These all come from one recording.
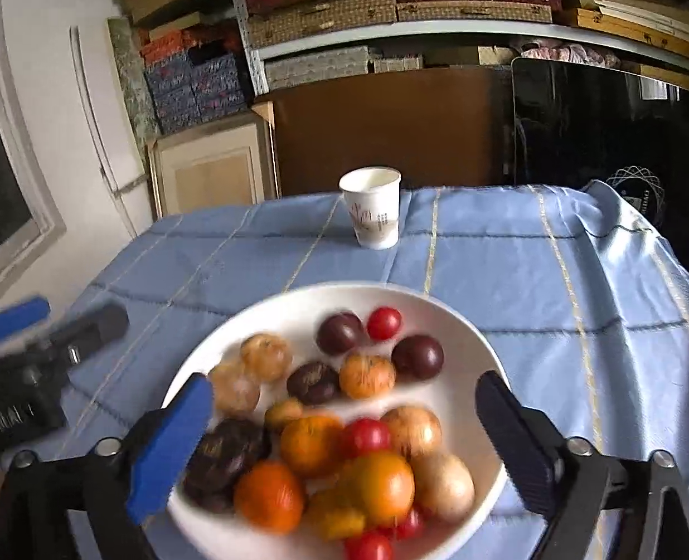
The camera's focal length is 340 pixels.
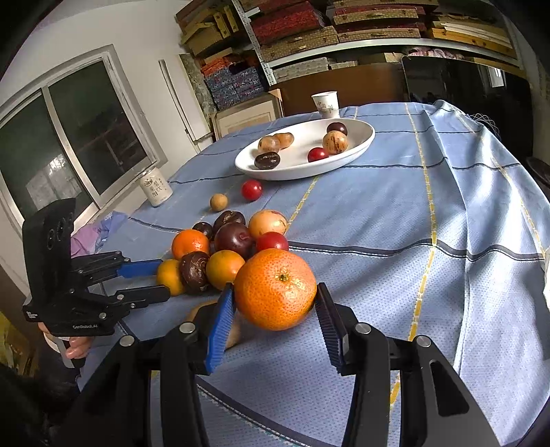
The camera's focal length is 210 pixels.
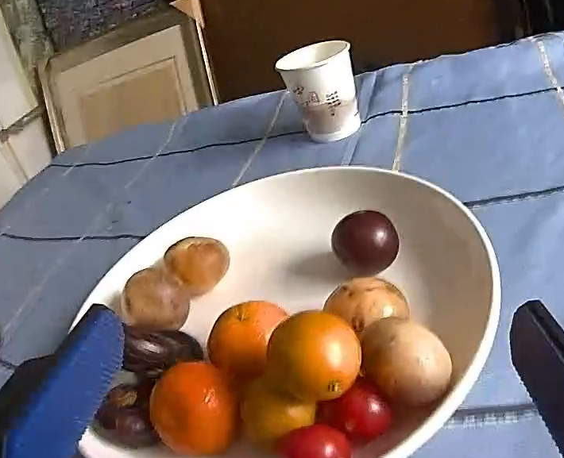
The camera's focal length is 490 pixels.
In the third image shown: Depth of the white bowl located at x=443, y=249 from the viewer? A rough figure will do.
27 cm.
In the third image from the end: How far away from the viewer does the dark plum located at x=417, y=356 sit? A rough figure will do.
24 cm.
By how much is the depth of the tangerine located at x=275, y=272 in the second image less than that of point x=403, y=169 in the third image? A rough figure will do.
28 cm.
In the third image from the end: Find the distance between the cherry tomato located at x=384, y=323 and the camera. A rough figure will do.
29 cm.
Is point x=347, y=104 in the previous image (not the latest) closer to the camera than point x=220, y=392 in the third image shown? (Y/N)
N.
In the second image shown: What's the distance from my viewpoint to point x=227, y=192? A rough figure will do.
37 cm.
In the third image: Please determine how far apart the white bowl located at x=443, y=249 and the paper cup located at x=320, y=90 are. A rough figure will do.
23 cm.
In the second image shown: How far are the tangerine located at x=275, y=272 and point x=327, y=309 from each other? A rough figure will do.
3 cm.
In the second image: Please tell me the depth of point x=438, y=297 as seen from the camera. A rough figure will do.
12 cm.
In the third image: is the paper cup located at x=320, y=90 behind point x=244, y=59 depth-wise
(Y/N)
N.
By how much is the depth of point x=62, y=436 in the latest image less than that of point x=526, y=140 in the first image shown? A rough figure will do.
85 cm.
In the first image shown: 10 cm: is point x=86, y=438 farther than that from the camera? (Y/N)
Y.
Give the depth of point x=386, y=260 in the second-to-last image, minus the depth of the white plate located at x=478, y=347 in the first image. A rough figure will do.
-8 cm.
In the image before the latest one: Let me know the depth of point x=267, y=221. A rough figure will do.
22 cm.
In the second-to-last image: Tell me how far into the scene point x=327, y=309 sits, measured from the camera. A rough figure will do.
9 cm.
